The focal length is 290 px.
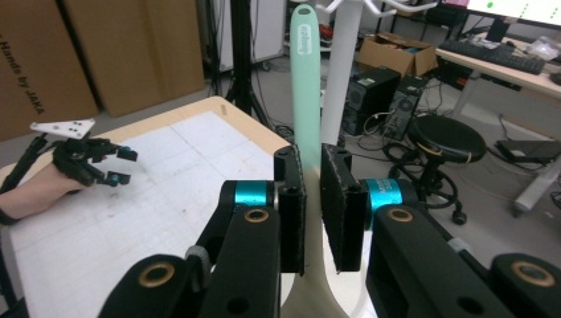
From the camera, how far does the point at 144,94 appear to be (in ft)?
6.727

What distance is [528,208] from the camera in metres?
1.465

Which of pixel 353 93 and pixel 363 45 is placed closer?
pixel 353 93

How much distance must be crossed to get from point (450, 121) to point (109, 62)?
76.85 inches

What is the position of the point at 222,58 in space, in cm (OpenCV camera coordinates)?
(-45.3, -79.0, 228.0)

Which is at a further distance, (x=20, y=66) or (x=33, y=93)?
(x=33, y=93)

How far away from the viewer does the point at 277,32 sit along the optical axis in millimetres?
2698

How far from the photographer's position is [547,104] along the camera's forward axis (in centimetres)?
258.2

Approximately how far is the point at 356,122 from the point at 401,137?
0.329 m

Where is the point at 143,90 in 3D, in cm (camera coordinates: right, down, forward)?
(-96.5, -47.9, 202.5)

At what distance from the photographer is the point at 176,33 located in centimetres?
201.1

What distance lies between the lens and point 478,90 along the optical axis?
2726 millimetres

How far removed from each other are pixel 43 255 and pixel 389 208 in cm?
60.9

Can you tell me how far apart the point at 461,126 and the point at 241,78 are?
1167mm

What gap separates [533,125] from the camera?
227.8cm

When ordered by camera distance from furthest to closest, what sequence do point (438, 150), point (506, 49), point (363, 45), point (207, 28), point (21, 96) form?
point (363, 45)
point (207, 28)
point (21, 96)
point (506, 49)
point (438, 150)

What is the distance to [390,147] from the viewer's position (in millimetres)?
1923
